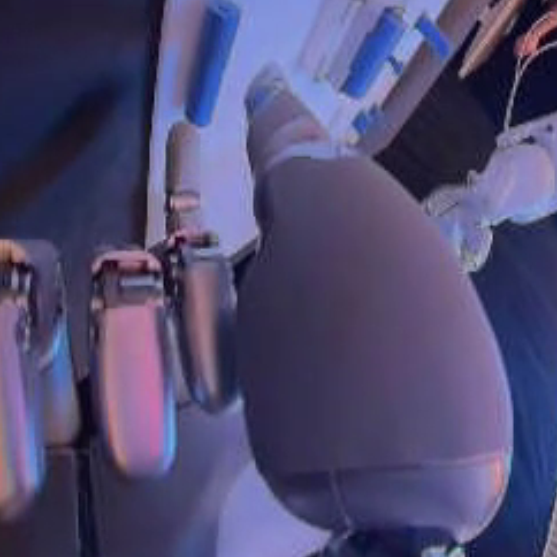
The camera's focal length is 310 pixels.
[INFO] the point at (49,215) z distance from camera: 121 mm.
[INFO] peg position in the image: (212,58)
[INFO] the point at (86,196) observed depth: 133 mm.
